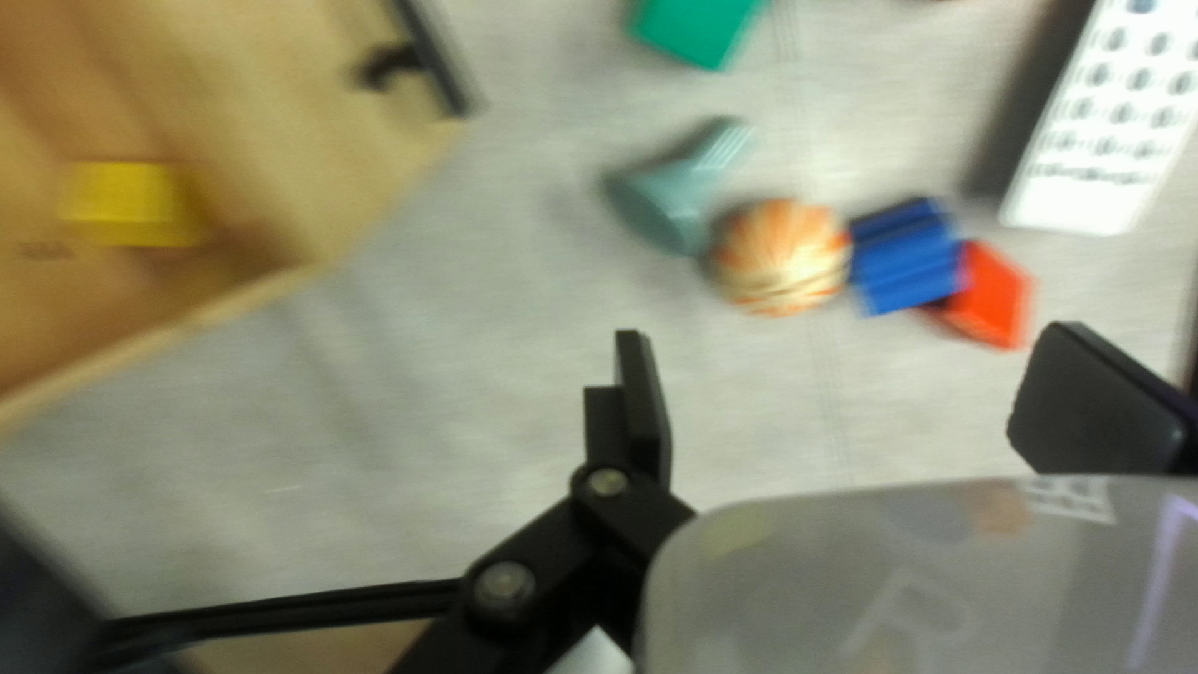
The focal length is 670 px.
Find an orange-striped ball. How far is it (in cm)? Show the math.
Position in the image: (782, 255)
Endpoints: (708, 258), (849, 258)
Apparent size = 849 − 708 = 141 px
Physical size ≈ 6.1 cm
Depth = focal length × physical size ÷ apparent size = 670 × 6.1 ÷ 141 = 29.0 cm
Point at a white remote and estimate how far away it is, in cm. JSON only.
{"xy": [1114, 119], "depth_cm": 25.1}
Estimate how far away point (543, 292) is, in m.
0.355
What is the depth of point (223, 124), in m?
0.167
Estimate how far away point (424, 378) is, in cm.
39.6
